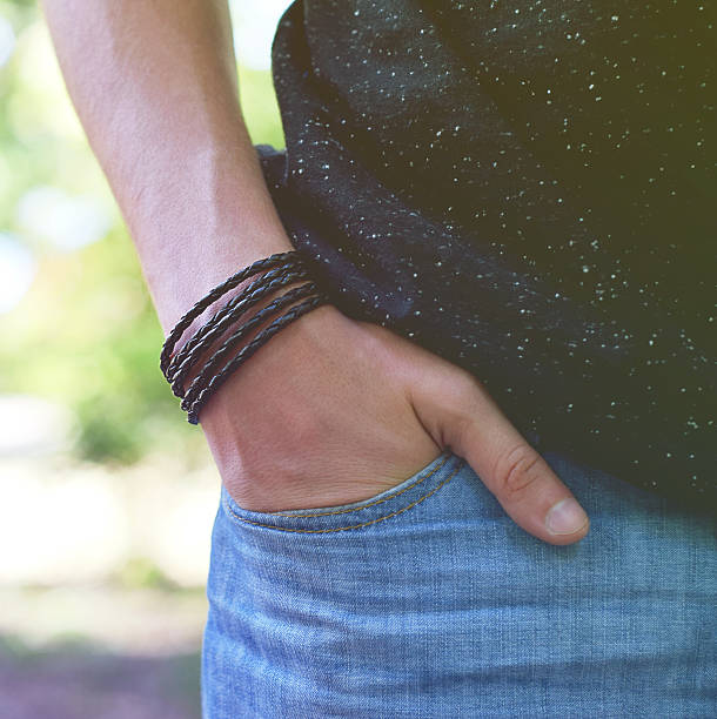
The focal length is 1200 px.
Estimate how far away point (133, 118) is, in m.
0.443
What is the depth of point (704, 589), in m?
0.409
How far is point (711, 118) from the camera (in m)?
0.386
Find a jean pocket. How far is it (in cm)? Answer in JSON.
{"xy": [355, 509], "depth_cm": 41.2}
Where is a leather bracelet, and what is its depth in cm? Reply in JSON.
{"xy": [223, 321], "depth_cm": 41.4}
